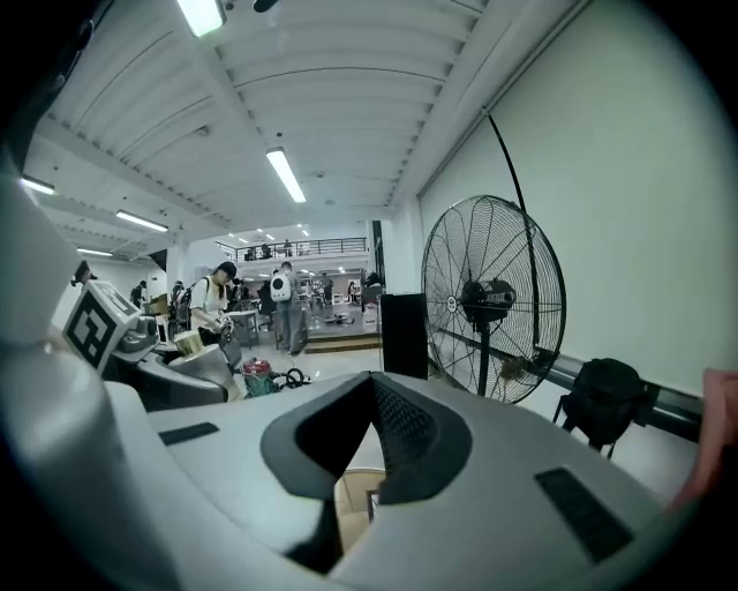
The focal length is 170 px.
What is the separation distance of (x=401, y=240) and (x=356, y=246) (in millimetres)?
2649

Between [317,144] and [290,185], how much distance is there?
0.640 meters

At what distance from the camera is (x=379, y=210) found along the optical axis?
12.308 ft

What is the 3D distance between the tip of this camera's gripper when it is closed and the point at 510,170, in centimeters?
171.6

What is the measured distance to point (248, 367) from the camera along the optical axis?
151.0 cm

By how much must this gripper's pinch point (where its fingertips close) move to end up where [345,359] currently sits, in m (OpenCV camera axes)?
(-0.449, 1.102, 2.623)

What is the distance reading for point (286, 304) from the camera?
9.494 ft

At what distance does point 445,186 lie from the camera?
1.940 meters

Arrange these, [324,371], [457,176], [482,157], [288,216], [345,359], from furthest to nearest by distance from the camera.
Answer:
[288,216] → [345,359] → [324,371] → [457,176] → [482,157]

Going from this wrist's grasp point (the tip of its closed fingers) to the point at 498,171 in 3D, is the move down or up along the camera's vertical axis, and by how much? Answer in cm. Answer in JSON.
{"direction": "up", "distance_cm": 104.1}

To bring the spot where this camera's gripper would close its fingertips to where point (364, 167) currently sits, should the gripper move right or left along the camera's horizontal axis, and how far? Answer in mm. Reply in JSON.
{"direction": "left", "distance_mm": 119}

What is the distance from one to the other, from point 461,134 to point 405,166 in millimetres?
1144

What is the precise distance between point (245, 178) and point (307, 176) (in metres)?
0.989

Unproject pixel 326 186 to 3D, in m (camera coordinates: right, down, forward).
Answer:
(-0.812, -1.798, 2.766)

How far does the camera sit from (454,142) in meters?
1.463

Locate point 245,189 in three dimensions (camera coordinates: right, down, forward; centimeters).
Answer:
(-219.4, -169.6, 236.6)

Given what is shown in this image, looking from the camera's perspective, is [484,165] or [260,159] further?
[260,159]

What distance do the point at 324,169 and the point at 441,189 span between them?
1707 millimetres

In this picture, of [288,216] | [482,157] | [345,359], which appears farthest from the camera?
[288,216]

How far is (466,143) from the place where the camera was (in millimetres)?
1385

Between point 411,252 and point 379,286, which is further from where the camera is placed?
point 379,286

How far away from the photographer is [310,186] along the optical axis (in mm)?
2684

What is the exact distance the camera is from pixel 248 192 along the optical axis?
2.457 metres

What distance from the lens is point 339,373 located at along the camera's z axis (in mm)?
2262

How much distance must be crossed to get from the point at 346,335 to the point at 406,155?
3.319 metres

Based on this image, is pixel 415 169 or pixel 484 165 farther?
pixel 415 169

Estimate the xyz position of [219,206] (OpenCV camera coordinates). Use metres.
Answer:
(-3.050, -1.647, 2.621)
